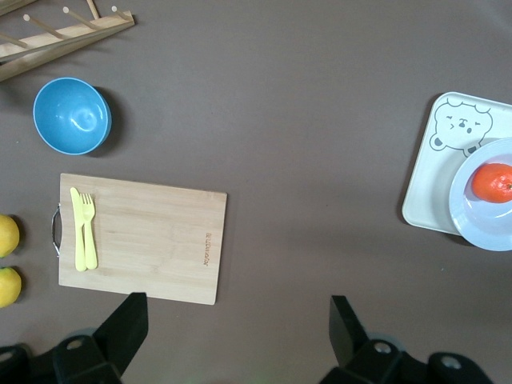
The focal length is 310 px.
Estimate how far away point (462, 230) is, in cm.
61.2
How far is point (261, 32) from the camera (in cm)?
57.4
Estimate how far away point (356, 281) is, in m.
0.65
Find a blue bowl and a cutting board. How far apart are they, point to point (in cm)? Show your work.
Blue bowl: pixel (72, 112), depth ≈ 58.1 cm
Cutting board: pixel (157, 232), depth ≈ 62.4 cm
Gap across the image ≈ 27.4 cm
Depth gap = 62.4 − 58.1 = 4.3 cm
Distance = √(gap across the image² + depth gap²) = √(27.4² + 4.3²) = 27.7 cm
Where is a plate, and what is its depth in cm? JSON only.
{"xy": [482, 222], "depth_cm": 62.8}
